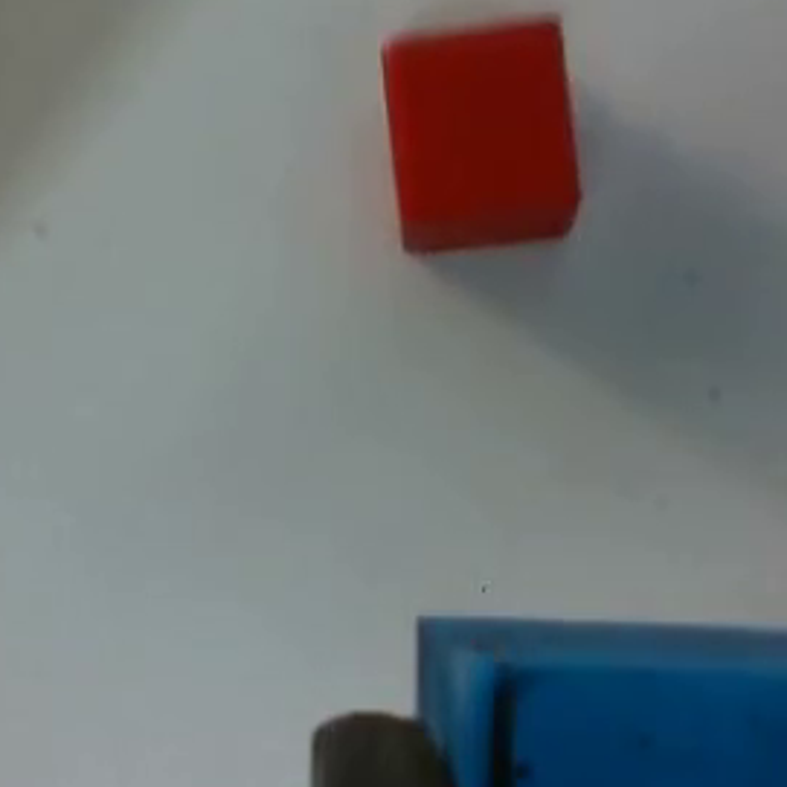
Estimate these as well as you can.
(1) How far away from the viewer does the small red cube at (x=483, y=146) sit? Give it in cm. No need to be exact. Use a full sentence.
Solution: Relative to the camera, the small red cube at (x=483, y=146) sits at a depth of 28 cm.
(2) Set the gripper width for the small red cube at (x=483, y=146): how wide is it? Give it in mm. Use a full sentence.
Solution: The real-world width of the small red cube at (x=483, y=146) is close to 27 mm.
